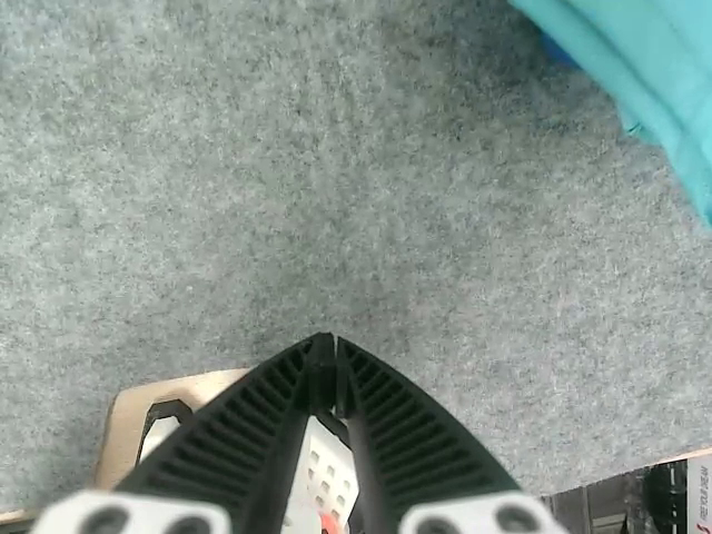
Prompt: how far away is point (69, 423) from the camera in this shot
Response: About 234 mm

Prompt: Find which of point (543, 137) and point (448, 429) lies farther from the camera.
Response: Point (543, 137)

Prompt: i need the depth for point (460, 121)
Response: About 198 mm

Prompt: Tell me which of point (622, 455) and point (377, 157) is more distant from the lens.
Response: Point (622, 455)

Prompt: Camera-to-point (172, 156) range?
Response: About 198 mm

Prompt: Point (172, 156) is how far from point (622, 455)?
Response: About 249 mm

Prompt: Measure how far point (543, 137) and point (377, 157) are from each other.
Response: About 67 mm

